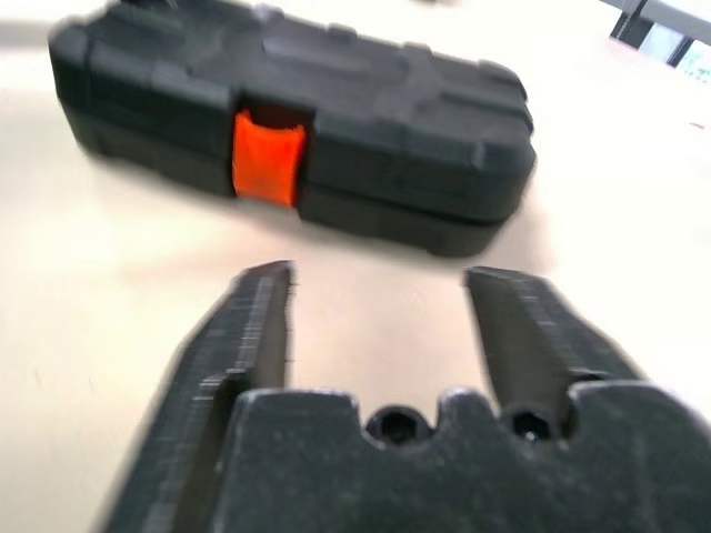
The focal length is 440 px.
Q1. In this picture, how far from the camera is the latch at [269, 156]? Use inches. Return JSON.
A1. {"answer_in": 7.5}

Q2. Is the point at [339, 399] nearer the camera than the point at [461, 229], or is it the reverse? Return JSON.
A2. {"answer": "point at [339, 399]"}

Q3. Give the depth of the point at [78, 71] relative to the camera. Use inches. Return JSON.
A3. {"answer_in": 7.6}

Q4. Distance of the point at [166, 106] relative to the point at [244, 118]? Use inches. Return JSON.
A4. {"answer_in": 1.5}

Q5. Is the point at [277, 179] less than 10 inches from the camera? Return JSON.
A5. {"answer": true}

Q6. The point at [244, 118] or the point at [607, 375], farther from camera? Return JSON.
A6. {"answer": "point at [244, 118]"}

